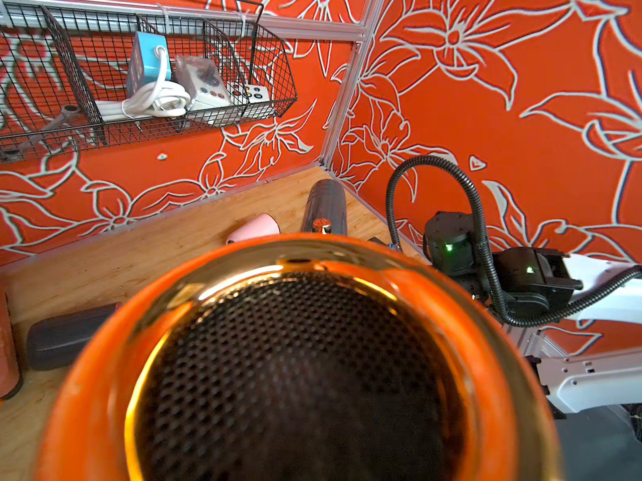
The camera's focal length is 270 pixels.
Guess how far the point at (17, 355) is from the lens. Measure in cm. Close to 39.1 cm.
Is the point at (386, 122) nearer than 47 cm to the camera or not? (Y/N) N.
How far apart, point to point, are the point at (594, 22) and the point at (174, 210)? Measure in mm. Straight line: 918 mm.
